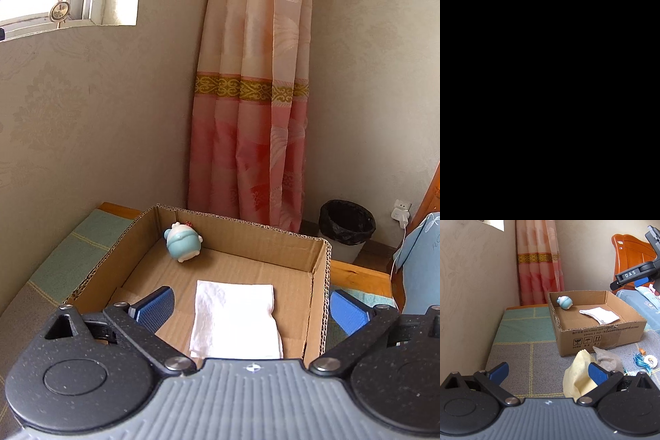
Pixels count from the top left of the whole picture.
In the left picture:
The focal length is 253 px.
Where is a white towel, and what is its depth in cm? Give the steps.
Pixel: (234, 318)
Endpoints: (194, 319), (275, 320)
Span in pixels = sqrt((275 - 194)**2 + (320 - 319)**2) = 81 px
Actual span ~ 8.8 cm
Distance from the camera = focal length * actual span / span in pixels = 253 * 8.8 / 81 = 27.5 cm
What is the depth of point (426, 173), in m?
0.925
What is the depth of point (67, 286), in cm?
29.4
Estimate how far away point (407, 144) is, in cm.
89.2
